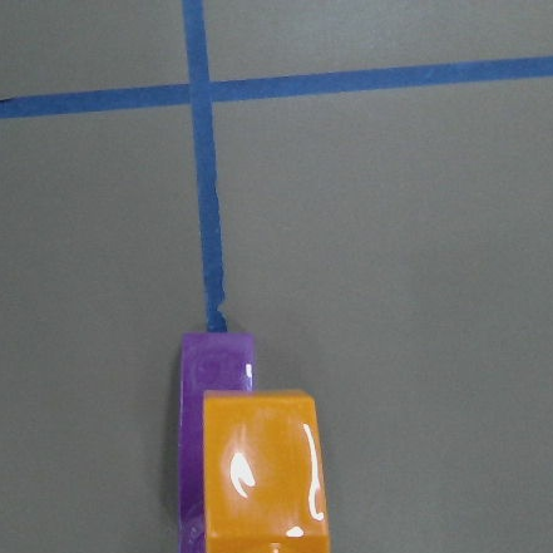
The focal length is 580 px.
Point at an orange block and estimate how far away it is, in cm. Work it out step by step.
Pixel: (263, 477)
Edges: (205, 496), (325, 496)
Apparent size = 325 - 205 = 120 px
True size ≈ 3.2 cm
Depth = focal length * true size / apparent size = 580 * 3.2 / 120 = 15.5 cm
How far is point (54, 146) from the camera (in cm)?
27.6
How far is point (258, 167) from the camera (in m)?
0.275
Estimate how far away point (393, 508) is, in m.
0.267
